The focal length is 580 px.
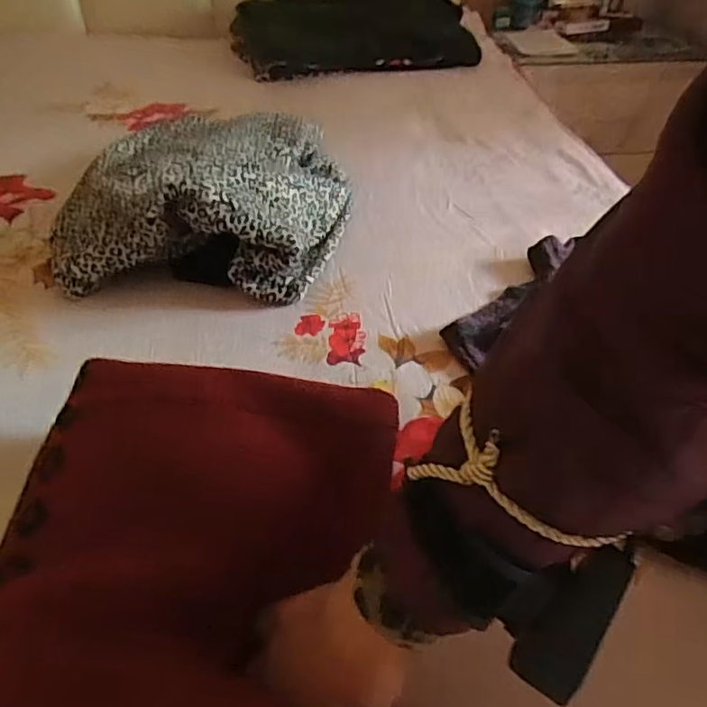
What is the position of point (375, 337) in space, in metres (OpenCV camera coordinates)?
(0.020, -0.015, 0.539)

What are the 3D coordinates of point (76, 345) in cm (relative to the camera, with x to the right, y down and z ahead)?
(-26.0, -0.7, 54.6)

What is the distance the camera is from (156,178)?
60.9cm

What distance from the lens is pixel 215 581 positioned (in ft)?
1.070

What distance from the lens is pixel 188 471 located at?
1.168ft

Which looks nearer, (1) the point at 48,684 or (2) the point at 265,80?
(1) the point at 48,684

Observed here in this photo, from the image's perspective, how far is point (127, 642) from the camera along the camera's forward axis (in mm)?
297

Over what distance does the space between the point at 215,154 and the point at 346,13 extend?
0.705 metres

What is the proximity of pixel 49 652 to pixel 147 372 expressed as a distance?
17.3 cm

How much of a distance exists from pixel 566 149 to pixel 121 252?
0.673 meters

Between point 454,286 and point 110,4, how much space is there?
1297mm

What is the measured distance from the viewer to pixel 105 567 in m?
0.320

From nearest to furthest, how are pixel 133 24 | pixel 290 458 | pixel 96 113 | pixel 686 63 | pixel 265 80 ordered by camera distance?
pixel 290 458 → pixel 96 113 → pixel 265 80 → pixel 686 63 → pixel 133 24

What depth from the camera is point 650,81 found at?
127.0 cm

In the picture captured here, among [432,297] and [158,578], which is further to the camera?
[432,297]

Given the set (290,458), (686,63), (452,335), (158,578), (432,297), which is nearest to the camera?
(158,578)

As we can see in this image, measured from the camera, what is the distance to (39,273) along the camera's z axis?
627 millimetres

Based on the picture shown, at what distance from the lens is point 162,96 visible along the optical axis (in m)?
1.072

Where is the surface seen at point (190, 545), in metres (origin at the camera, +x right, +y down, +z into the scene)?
(-0.094, 0.110, 0.335)

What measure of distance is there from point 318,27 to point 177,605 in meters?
1.169

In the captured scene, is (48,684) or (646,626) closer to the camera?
(48,684)

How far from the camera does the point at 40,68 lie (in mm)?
1292

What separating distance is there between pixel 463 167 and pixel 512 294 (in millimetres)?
320
